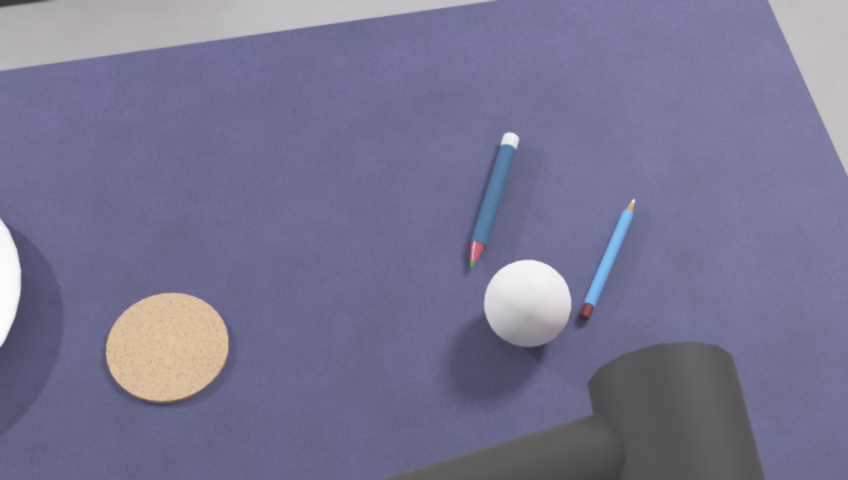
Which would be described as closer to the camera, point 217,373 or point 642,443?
point 642,443

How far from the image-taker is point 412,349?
41.78 inches

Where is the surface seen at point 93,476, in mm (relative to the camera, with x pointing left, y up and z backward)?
(243, -174, -998)

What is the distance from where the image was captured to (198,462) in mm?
1007

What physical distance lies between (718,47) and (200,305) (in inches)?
20.63

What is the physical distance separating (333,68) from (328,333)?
26.6 centimetres

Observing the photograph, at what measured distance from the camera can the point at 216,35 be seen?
2.436m

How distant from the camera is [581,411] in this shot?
103.7 cm

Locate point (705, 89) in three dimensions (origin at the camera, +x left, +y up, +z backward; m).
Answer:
(-0.250, 0.134, -1.206)

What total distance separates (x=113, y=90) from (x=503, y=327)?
0.418 metres

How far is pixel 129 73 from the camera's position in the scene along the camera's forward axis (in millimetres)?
1198

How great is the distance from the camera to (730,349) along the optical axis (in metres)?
1.069

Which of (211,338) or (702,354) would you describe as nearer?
(702,354)

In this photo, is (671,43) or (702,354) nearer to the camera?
(702,354)

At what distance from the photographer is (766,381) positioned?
1.055 meters

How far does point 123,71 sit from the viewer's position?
1.199m

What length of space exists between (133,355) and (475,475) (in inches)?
16.30
